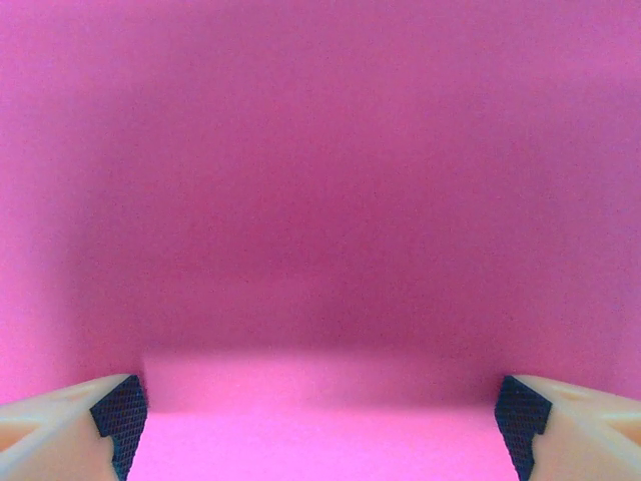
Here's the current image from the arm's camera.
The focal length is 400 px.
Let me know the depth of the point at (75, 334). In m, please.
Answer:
0.091m.
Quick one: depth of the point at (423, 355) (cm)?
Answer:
9.0cm.
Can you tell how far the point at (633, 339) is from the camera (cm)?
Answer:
8.8cm.
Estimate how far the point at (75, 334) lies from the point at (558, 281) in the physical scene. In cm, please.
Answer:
11.0cm.
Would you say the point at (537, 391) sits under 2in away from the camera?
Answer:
No.
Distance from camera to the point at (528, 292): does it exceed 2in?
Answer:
Yes.
